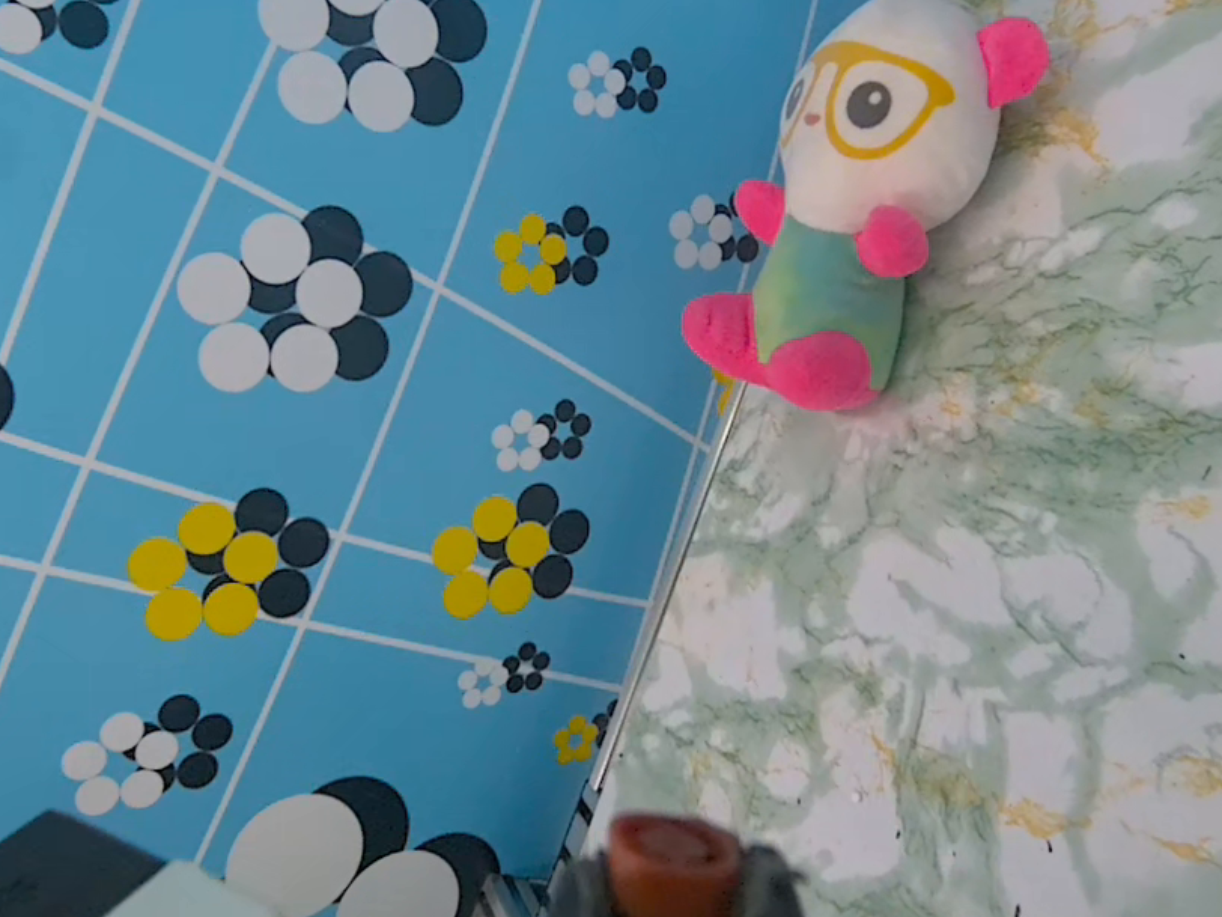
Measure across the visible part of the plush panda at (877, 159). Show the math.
Actual size ~ 18.1 cm
Endpoints: (762, 384), (957, 4)
Size in pixels = sqrt((957 - 762)**2 + (384 - 4)**2) = 427 px
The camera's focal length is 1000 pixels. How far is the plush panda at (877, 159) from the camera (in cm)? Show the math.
Distance from the camera = focal length * actual size / size in pixels = 1000 * 18.1 / 427 = 42.4 cm
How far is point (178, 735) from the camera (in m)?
0.555
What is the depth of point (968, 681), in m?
0.400
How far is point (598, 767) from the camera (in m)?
0.616
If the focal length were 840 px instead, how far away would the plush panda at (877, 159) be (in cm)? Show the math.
Distance from the camera = focal length * actual size / size in pixels = 840 * 18.1 / 427 = 35.6 cm
